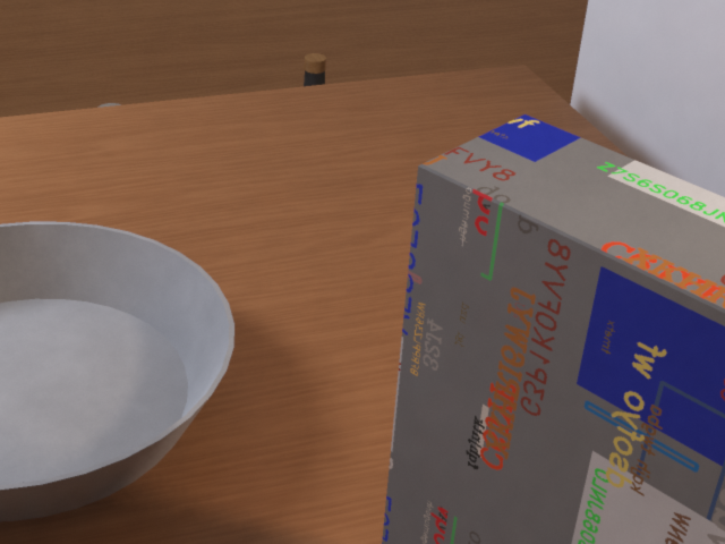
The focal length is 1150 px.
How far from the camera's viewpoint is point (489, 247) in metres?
0.375

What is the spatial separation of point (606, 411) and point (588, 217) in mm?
62

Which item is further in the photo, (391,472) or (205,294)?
(205,294)

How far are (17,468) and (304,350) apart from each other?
0.615 feet

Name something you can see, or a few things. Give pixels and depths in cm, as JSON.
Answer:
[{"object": "pan", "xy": [24, 366], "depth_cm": 66.7}]

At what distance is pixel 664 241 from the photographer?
0.351 meters

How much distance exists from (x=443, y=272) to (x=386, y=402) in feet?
0.925

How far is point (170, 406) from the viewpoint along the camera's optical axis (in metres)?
0.646

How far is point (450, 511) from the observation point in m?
0.443

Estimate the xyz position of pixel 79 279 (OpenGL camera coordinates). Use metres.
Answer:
(-0.179, -0.005, -0.724)

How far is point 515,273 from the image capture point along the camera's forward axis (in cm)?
37.2

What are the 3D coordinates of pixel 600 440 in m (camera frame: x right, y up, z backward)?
(0.077, -0.054, -0.373)

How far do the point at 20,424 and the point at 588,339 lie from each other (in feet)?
1.230

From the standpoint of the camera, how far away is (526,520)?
41.4 centimetres

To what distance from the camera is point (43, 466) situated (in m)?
0.600

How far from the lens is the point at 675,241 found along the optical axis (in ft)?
1.152

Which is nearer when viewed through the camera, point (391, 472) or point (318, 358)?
point (391, 472)
